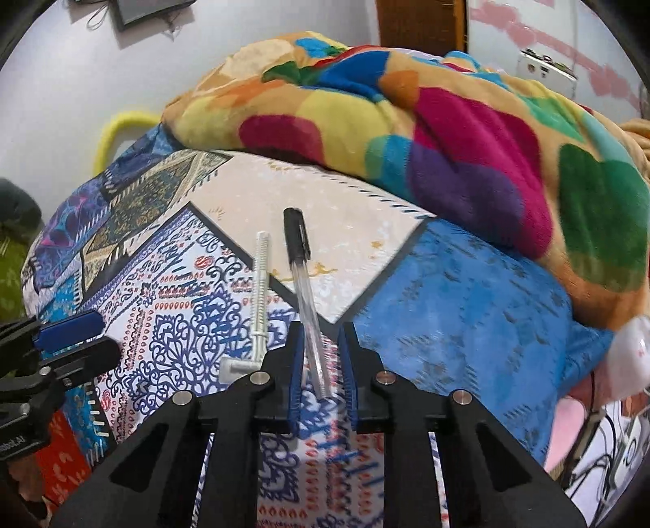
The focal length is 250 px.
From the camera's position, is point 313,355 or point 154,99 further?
point 154,99

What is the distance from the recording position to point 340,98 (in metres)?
0.246

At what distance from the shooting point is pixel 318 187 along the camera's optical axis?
0.652 ft

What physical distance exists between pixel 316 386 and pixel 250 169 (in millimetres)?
211

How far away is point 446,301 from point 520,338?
5.4cm

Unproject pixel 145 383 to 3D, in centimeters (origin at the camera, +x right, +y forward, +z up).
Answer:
(-11.4, 12.5, -7.6)

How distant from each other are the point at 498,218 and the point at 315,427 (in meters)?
0.195

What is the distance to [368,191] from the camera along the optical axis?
0.188 m

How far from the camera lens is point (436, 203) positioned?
19.7cm

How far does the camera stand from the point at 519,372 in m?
0.094

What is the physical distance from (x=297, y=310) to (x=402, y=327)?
5.9 cm

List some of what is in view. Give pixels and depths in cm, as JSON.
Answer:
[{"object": "white disposable razor", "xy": [260, 292], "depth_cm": 14.8}, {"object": "black-capped pen", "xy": [305, 292], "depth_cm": 14.3}]

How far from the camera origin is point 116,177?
0.304 meters

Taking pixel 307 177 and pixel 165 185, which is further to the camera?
pixel 165 185

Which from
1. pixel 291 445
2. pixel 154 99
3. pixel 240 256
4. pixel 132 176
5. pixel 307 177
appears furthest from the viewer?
pixel 154 99

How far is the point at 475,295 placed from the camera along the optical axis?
0.125 metres

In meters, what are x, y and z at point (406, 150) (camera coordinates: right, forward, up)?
(0.084, 0.207, 0.111)

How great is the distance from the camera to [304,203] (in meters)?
0.190
